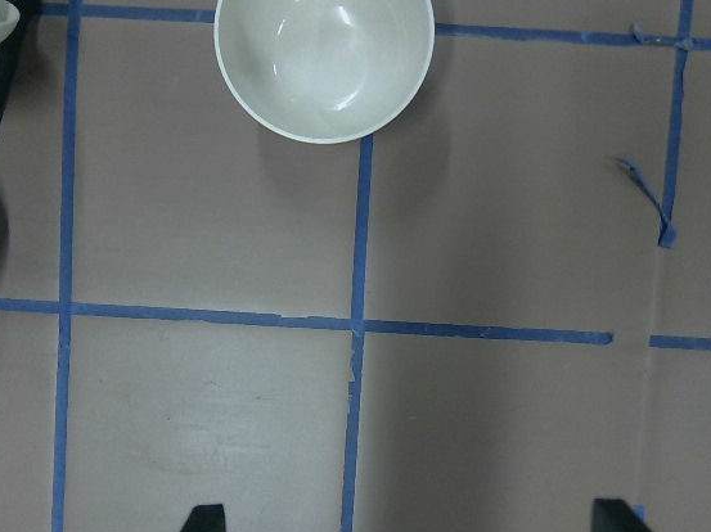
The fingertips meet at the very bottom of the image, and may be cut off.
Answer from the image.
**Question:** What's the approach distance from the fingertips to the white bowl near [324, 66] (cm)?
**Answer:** 33.2 centimeters

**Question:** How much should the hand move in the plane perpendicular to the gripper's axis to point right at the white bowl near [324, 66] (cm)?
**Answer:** 4.1 centimeters to the left, 20.5 centimeters up

